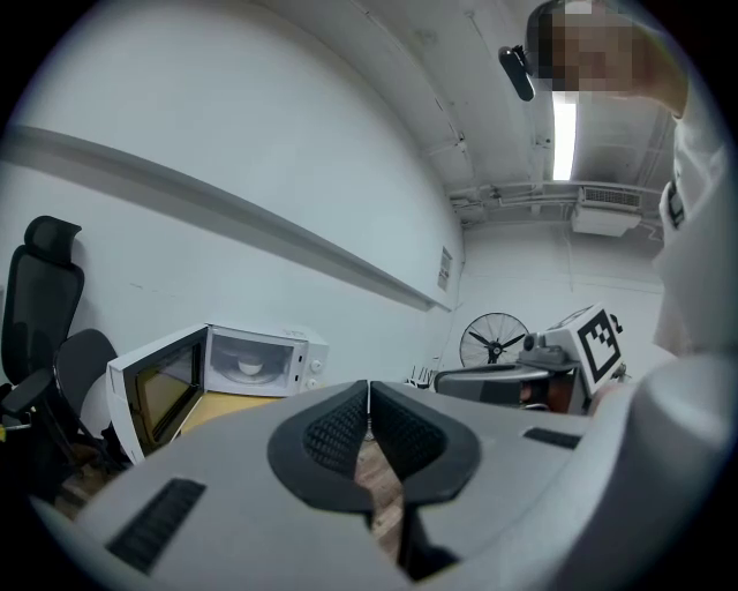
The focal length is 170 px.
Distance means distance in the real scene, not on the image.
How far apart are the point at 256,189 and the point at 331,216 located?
1.505ft

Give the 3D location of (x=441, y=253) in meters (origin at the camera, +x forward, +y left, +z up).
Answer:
(2.281, -1.002, 0.575)

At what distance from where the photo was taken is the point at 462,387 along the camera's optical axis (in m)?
0.14

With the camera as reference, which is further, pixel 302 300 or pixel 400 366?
pixel 400 366

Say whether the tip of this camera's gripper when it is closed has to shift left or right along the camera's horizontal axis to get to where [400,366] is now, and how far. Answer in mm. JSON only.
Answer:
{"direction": "right", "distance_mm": 383}

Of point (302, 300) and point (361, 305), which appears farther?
point (361, 305)

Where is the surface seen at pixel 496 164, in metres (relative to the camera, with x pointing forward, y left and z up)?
(1.662, -1.675, 1.714)

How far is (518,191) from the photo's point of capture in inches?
75.03

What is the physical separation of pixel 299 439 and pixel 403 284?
1718 mm

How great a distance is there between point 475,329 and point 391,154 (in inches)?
80.42

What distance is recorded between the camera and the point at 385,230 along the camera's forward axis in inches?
55.37

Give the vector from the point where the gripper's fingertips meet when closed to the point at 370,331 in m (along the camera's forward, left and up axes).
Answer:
(1.496, -0.010, -0.294)

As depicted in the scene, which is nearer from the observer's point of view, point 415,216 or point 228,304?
point 228,304

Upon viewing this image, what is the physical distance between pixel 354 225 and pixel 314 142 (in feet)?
2.01

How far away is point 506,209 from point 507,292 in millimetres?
1515

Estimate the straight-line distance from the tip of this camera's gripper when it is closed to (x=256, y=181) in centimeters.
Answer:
100.2

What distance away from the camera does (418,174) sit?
1.77 m

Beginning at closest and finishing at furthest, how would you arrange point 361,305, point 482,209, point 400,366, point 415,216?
1. point 361,305
2. point 415,216
3. point 400,366
4. point 482,209

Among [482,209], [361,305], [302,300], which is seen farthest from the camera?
[482,209]

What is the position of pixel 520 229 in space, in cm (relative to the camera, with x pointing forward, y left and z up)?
(238.3, -266.6, 115.5)

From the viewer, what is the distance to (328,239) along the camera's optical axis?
1.02 metres

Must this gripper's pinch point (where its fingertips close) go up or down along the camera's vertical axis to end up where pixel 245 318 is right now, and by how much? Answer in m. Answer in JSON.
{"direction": "down", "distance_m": 0.076}

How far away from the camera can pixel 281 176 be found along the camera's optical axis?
2.514 feet

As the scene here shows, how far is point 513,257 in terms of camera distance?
7.809 ft

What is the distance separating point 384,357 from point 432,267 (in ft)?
4.08

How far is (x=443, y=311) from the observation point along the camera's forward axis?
266.0 cm

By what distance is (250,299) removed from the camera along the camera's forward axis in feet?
2.84
